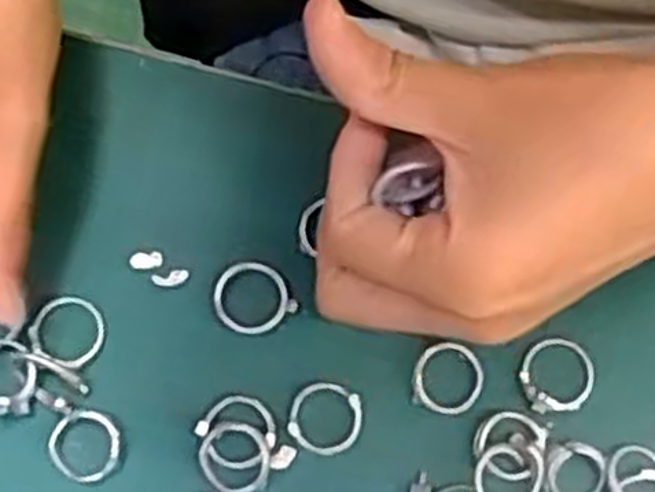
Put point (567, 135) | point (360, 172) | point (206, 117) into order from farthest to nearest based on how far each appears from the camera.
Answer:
point (206, 117) → point (360, 172) → point (567, 135)

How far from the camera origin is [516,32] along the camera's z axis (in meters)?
0.390

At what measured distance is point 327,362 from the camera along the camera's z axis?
0.297 meters

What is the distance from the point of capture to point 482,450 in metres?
0.287

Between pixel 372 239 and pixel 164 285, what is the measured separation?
85mm

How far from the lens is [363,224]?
0.245 meters

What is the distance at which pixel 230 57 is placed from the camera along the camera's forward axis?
0.459m

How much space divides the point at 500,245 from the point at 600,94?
42mm

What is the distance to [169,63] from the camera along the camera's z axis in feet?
1.081

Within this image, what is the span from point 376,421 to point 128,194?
10.4cm

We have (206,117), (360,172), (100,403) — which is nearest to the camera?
(360,172)

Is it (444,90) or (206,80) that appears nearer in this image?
(444,90)

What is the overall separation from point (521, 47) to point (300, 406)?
0.182 m

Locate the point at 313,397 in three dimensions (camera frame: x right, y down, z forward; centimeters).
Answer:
(-0.4, 4.5, 29.4)

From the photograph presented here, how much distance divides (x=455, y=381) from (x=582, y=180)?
3.54 inches

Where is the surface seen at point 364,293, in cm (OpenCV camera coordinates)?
(1.0, 1.3, 26.4)

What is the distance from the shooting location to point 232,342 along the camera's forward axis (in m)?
0.297

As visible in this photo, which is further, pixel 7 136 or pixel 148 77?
pixel 148 77

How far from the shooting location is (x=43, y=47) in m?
0.263

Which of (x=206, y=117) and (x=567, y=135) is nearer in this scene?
(x=567, y=135)

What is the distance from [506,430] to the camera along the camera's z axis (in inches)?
11.51

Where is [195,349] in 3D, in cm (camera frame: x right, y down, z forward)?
(-3.9, 3.1, 29.8)

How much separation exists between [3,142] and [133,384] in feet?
0.265
